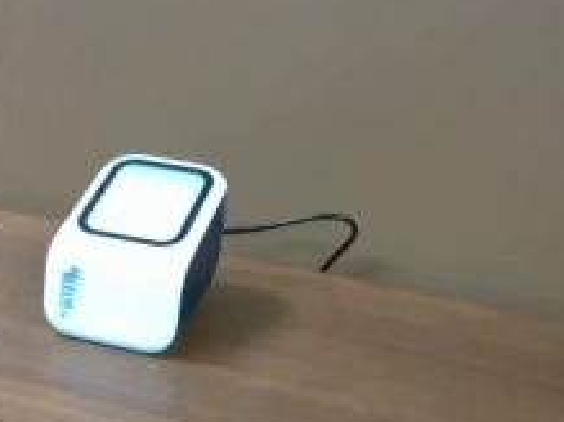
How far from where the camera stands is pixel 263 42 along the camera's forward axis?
2.027 feet

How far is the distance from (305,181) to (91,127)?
18.0 centimetres

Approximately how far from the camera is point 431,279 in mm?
640

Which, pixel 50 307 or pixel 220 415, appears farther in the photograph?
pixel 50 307

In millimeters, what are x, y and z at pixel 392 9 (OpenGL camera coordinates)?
(75, 137, -588)

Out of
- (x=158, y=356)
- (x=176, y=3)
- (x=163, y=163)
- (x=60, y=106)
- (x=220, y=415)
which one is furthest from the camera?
(x=60, y=106)

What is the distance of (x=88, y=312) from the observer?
1.660 feet

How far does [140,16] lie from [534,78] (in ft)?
0.943

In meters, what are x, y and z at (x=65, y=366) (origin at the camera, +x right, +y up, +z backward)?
(-0.129, -0.093, -0.485)

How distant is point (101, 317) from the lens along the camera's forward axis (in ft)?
1.656

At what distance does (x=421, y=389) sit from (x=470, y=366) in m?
0.050

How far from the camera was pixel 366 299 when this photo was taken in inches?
24.05

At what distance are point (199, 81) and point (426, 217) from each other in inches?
7.81

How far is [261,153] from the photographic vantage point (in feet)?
2.115

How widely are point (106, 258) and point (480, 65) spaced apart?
284 mm

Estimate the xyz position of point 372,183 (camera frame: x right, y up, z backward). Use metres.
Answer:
(0.066, 0.019, -0.629)

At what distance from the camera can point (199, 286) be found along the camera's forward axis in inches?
20.85

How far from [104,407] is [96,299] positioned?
0.078 m

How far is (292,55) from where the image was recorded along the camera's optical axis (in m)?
0.615

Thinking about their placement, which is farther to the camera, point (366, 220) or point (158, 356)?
point (366, 220)

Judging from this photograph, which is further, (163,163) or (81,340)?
(163,163)

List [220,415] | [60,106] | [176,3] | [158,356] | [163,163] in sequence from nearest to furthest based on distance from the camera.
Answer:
1. [220,415]
2. [158,356]
3. [163,163]
4. [176,3]
5. [60,106]

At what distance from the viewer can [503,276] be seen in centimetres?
62.5
